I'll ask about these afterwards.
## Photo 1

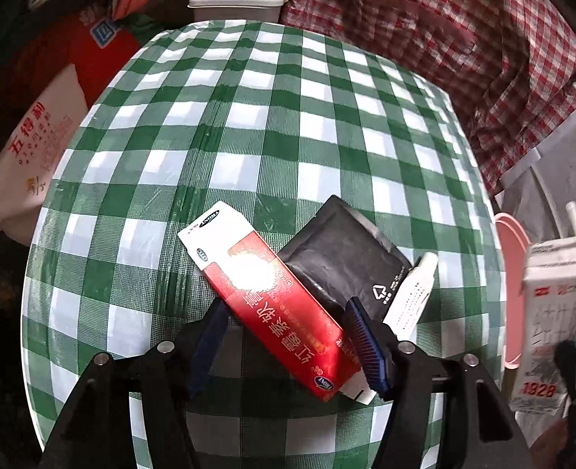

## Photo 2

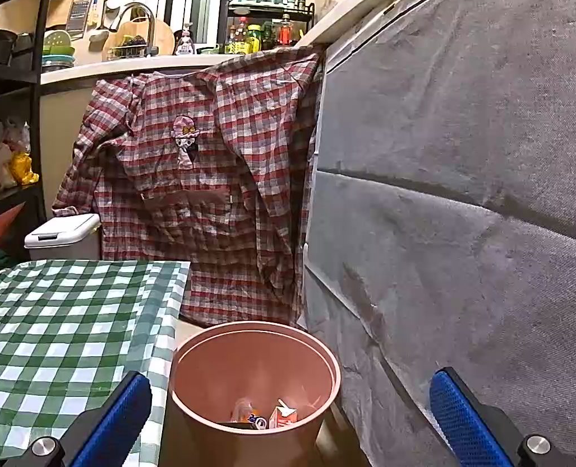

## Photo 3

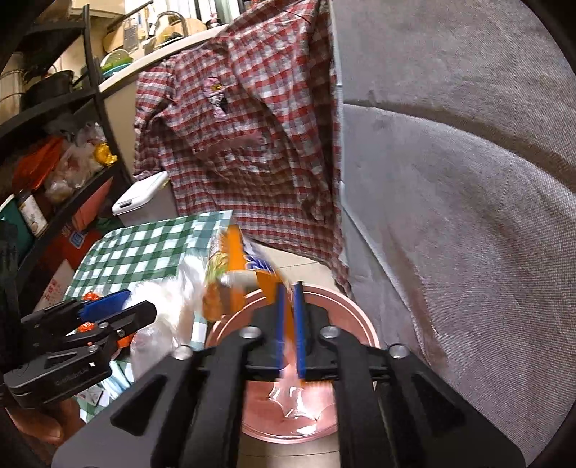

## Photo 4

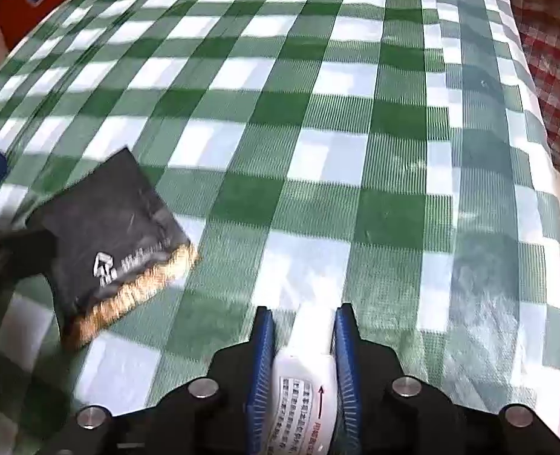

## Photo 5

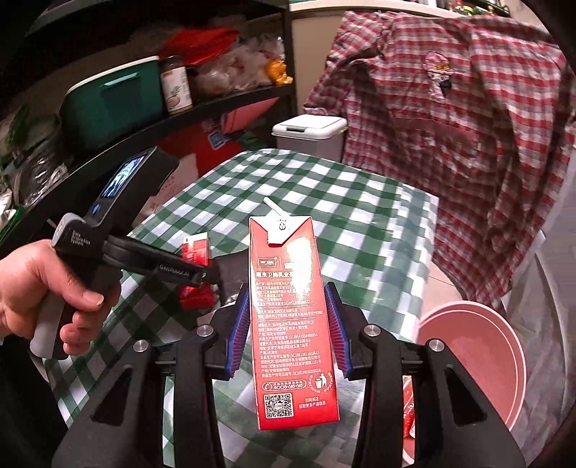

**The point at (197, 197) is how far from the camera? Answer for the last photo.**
It's about 0.41 meters away.

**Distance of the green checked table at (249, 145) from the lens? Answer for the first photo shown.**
It's roughly 0.17 meters from the lens.

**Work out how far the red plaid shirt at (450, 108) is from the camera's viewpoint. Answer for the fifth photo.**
It's roughly 0.39 meters from the lens.

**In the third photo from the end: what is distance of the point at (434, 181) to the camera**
0.14 meters or so.

